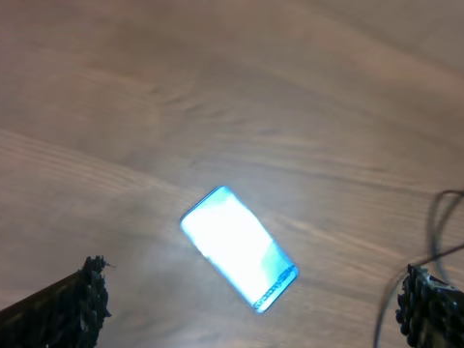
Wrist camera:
Q1. Estimate how far the phone near column 232, row 240 sits to the left or right of the gripper tips. Answer in centimetres. Roughly is fine.
A1. Left: 3 cm

Q2. Compute the distance along the gripper's forward axis from the finger tips to the phone near column 232, row 240. Answer in centimetres. Roughly is fine.
A2. About 25 cm

